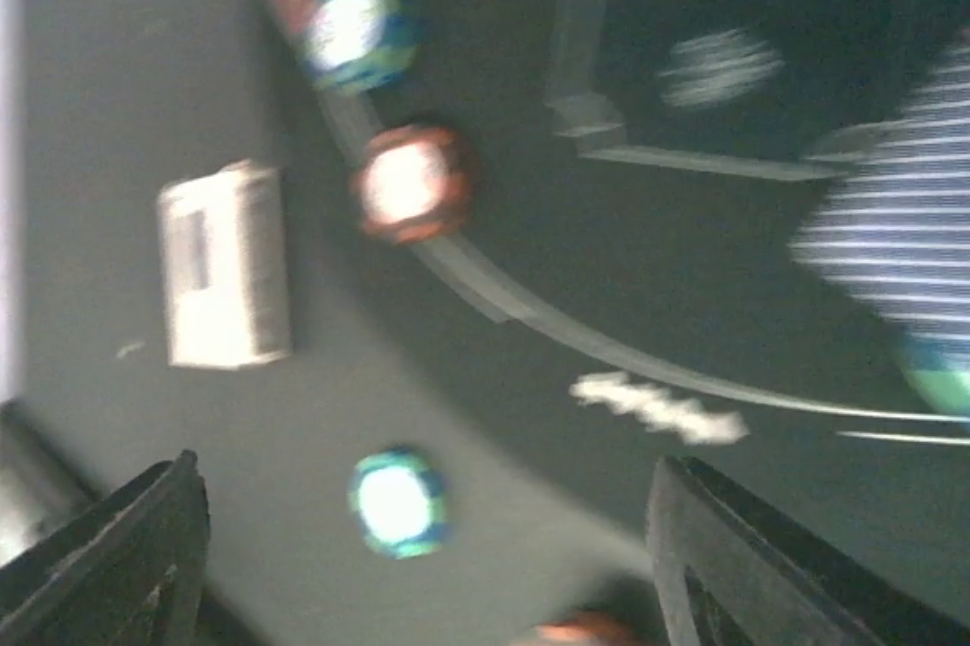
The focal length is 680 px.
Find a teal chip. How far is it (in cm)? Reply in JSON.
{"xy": [399, 504], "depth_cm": 25.8}
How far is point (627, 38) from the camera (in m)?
0.19
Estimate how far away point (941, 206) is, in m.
0.14
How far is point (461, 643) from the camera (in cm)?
24.8
